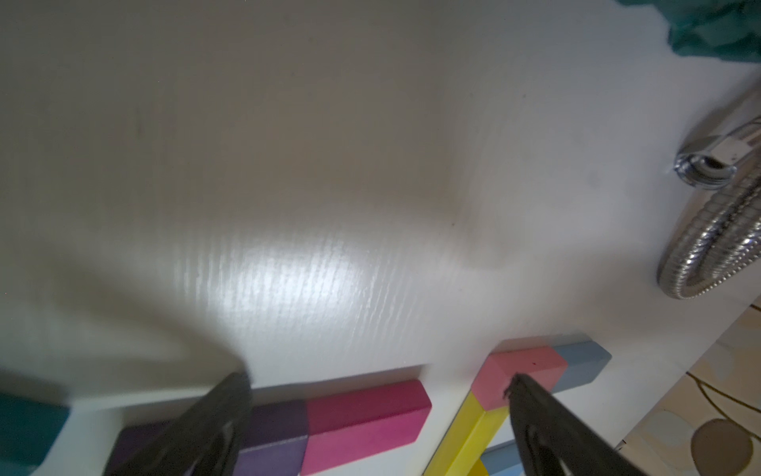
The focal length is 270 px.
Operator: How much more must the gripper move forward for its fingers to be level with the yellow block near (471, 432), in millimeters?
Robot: 33mm
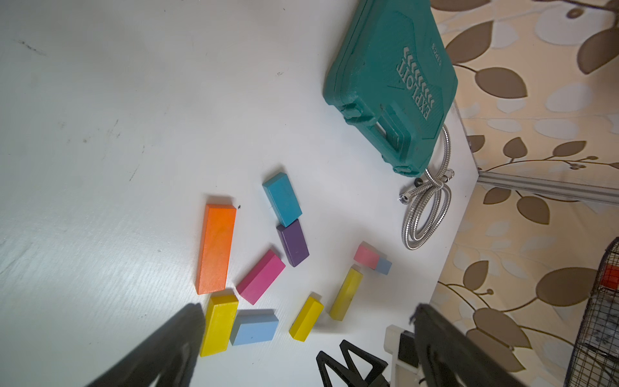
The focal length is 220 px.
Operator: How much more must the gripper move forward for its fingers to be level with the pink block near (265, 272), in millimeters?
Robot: 140mm
